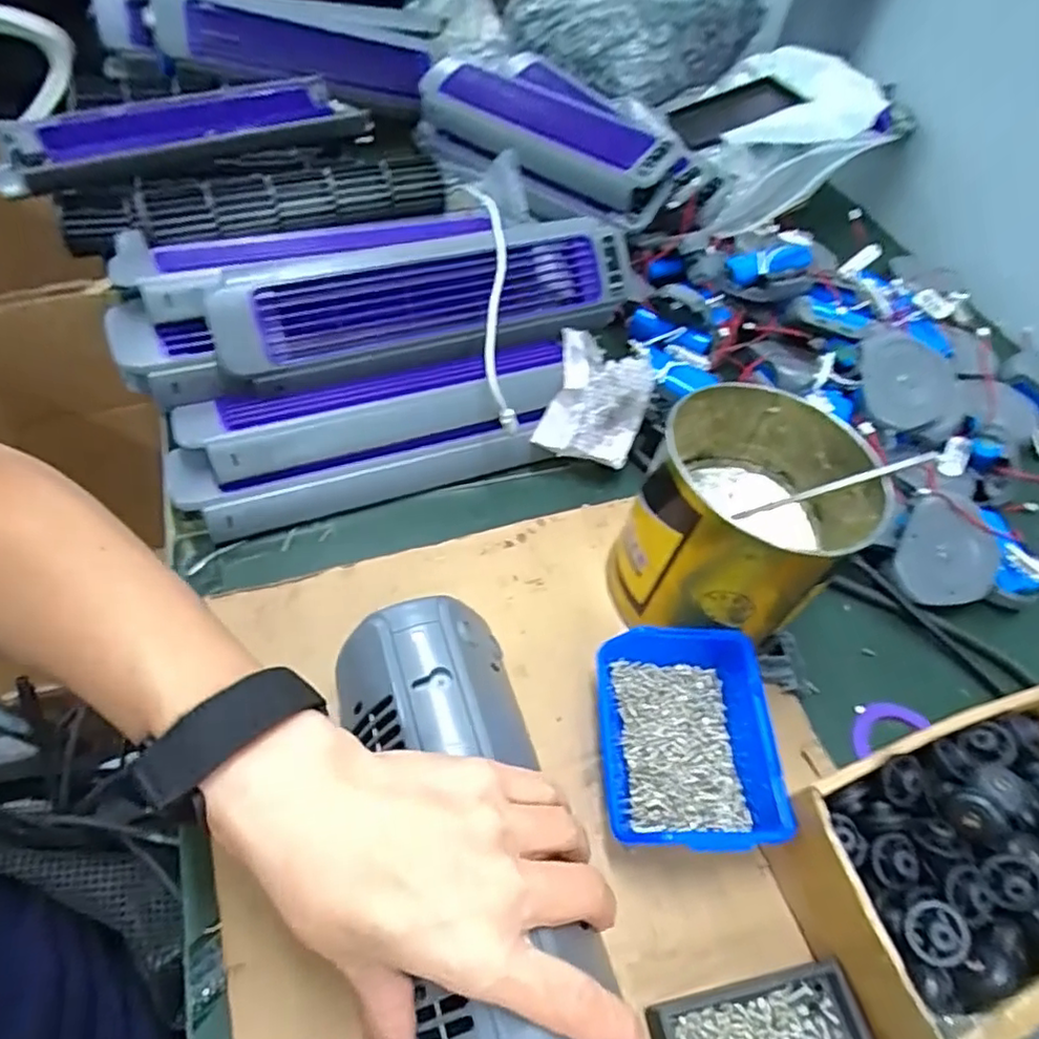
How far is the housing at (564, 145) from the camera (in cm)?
62.8
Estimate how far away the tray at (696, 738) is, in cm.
35.2
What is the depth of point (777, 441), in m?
0.343
